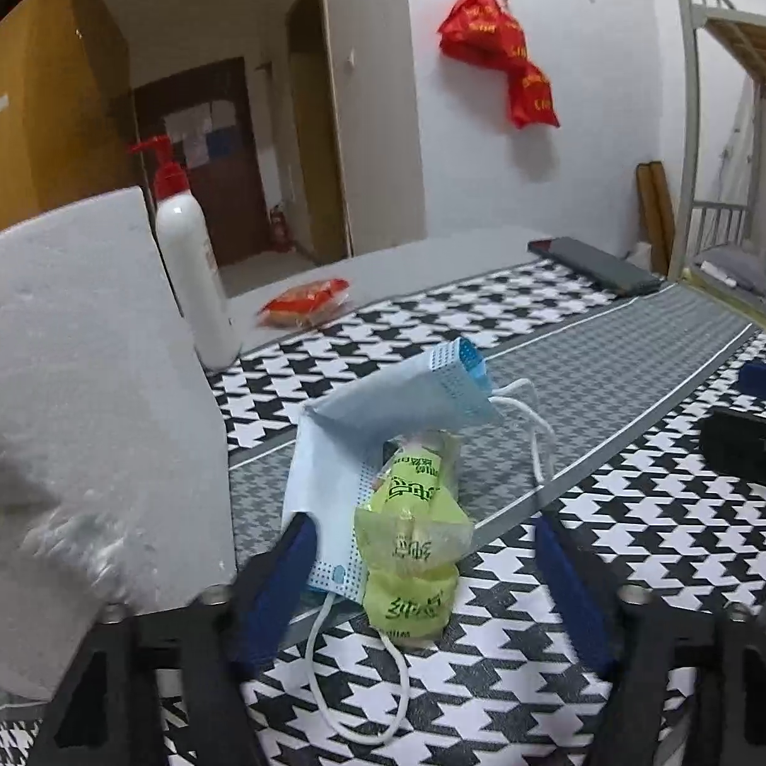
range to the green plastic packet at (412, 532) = 12 centimetres
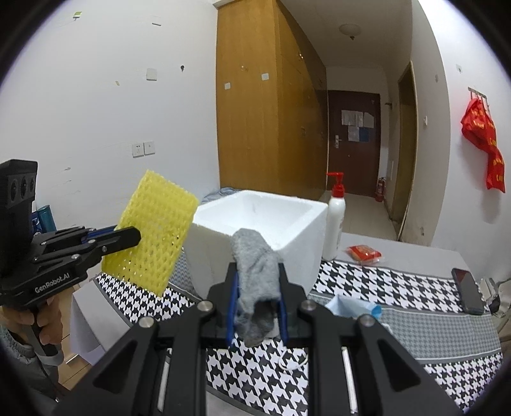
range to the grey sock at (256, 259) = 11 centimetres
